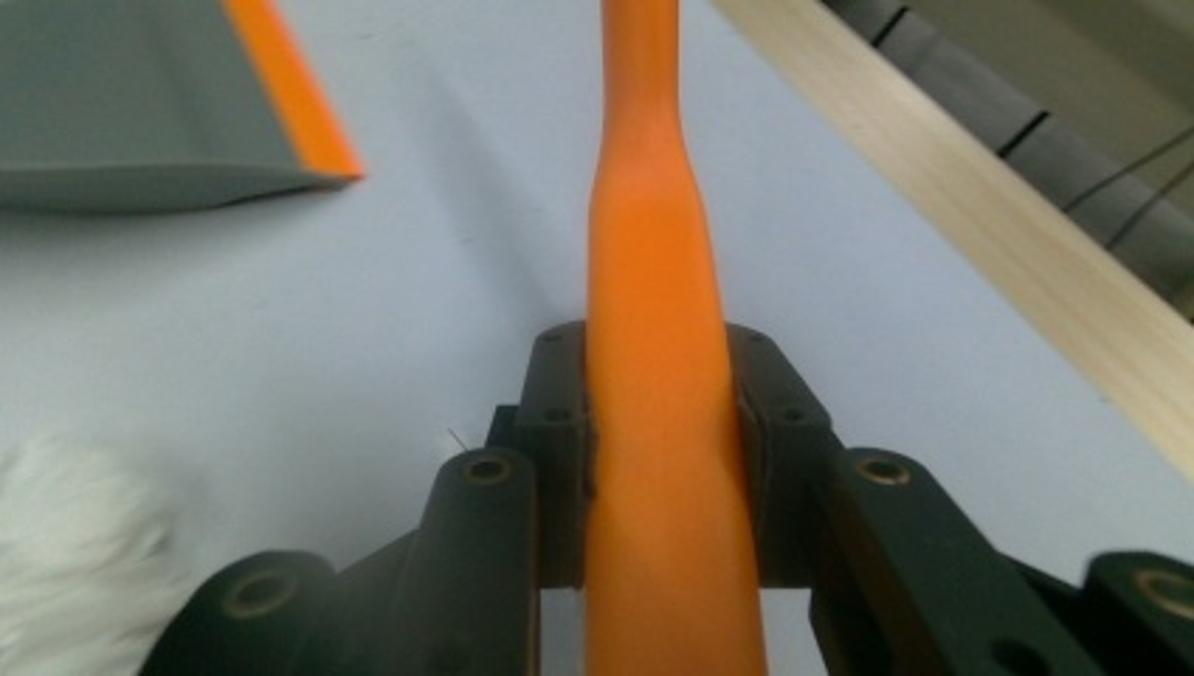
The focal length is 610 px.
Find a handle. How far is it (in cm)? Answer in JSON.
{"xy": [663, 423], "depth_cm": 8.3}
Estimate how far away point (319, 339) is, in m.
0.16
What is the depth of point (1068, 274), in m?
0.25
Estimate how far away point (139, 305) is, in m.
0.15
